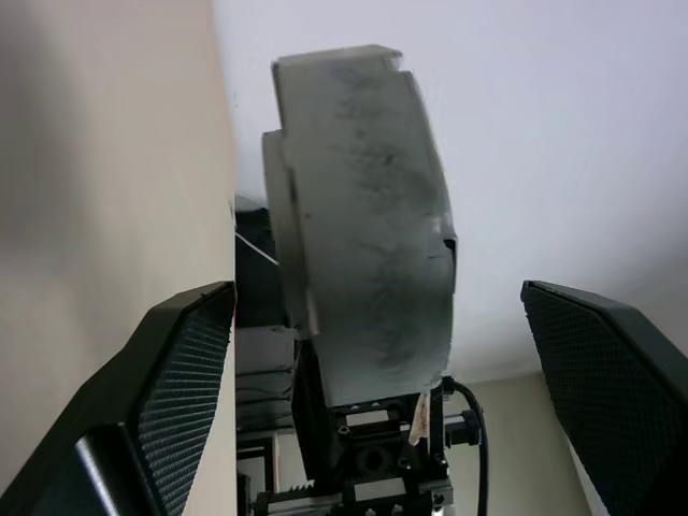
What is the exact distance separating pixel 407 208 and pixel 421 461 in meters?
0.119

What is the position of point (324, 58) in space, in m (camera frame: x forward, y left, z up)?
(0.092, 0.004, 0.044)

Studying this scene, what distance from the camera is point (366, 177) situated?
81 mm

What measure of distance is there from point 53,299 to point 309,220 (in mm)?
136

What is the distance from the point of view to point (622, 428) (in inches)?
2.64

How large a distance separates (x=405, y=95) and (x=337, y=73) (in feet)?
0.051

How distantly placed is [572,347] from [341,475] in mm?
113

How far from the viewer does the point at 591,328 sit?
0.246 ft

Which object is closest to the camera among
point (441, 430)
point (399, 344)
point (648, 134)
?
point (399, 344)

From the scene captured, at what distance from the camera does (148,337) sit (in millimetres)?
70

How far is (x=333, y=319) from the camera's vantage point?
0.269ft

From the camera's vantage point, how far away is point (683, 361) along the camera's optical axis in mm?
65

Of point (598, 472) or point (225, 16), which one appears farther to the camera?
point (225, 16)

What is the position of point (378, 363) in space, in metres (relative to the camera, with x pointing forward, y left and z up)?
(0.089, -0.007, -0.022)

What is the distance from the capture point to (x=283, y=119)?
86 millimetres

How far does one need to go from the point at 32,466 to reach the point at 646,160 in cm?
104.5

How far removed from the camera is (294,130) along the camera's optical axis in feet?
0.277

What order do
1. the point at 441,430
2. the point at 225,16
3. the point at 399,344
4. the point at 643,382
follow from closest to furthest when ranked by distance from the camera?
the point at 643,382 → the point at 399,344 → the point at 441,430 → the point at 225,16

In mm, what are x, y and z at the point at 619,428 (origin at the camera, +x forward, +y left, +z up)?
(68, -45, -27)

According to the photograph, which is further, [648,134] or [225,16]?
[648,134]

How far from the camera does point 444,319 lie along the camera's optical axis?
0.086m

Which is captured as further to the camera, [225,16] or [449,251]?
[225,16]

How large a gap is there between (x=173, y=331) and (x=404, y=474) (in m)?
0.122
